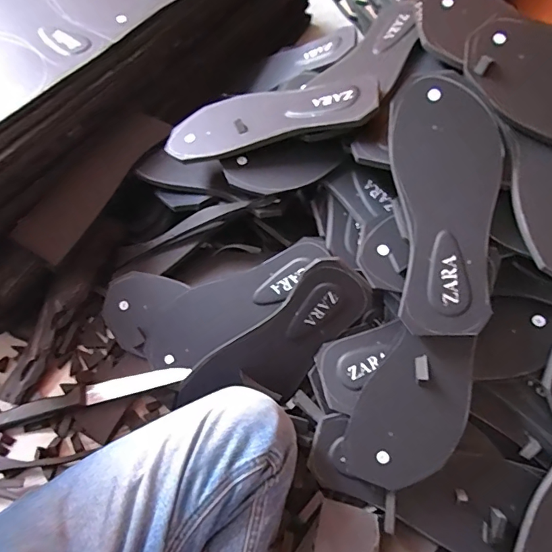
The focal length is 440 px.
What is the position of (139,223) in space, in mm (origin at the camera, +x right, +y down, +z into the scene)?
(-192, -74, 621)

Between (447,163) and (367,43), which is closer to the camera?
(447,163)

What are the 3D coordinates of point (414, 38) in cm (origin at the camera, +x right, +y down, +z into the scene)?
(16.5, -28.4, 52.7)

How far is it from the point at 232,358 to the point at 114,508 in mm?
183

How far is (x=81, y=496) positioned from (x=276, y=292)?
26.9cm

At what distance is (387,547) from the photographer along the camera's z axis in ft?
1.42

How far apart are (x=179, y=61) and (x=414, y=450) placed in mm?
612

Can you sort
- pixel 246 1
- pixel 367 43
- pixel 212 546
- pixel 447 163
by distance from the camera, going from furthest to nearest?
pixel 246 1 > pixel 367 43 > pixel 447 163 > pixel 212 546

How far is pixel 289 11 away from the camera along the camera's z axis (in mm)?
814

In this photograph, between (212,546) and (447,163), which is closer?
(212,546)

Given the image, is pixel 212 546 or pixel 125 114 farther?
pixel 125 114

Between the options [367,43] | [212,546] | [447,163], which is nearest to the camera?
[212,546]

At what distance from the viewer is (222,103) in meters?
0.55

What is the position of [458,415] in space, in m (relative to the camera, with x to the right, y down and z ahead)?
(0.176, 0.134, 0.425)

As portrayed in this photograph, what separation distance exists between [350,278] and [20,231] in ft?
1.28

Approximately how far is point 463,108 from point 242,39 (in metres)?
0.48

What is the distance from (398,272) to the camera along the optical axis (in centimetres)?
45.2

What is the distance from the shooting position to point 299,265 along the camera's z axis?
0.49 metres

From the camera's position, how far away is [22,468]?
1.635 ft

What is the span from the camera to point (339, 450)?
0.45 m

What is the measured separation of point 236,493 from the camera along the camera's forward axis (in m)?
0.39

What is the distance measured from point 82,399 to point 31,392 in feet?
0.25

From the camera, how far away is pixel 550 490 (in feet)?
1.34
